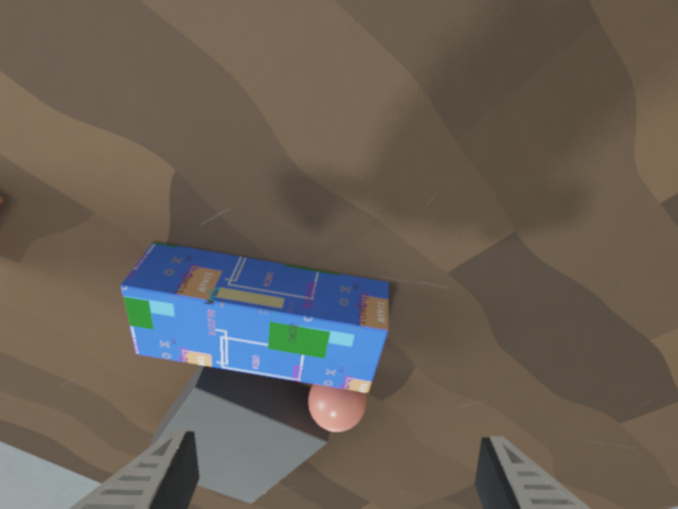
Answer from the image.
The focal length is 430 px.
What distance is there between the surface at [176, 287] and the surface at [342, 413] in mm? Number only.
131
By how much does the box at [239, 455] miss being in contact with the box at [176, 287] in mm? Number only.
29
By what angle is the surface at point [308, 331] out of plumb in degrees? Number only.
90
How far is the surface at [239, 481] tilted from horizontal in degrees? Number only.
0
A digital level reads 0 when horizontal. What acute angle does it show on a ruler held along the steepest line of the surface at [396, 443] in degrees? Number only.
0
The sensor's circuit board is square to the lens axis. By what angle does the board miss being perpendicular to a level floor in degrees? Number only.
52
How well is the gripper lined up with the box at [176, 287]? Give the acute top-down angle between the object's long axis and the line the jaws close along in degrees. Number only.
8
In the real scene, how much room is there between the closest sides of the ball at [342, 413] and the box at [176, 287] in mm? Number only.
22
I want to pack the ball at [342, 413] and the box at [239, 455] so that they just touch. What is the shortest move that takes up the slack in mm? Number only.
5
